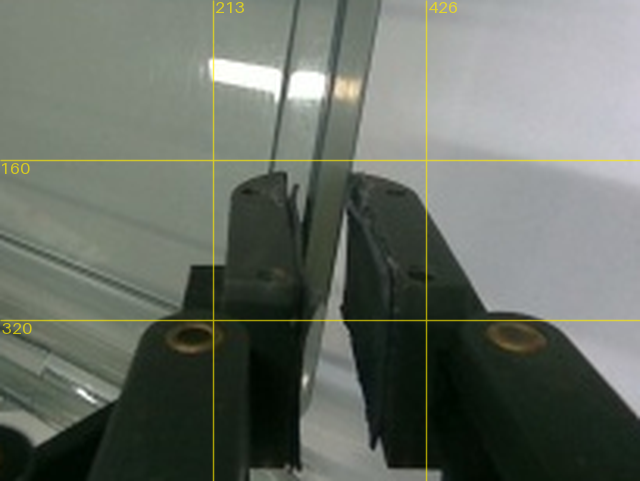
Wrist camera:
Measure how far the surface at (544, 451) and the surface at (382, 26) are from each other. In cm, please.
About 11.4 centimeters.
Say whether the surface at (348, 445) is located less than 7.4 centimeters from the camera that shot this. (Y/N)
N.
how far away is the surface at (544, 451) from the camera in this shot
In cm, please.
About 5.8 centimeters.
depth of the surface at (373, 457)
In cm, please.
About 13.7 centimeters.
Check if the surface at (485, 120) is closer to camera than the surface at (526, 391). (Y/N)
N.
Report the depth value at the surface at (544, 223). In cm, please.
About 13.4 centimeters.
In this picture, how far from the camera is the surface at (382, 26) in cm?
About 15.2 centimeters.
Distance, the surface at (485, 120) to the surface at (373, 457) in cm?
About 7.1 centimeters.
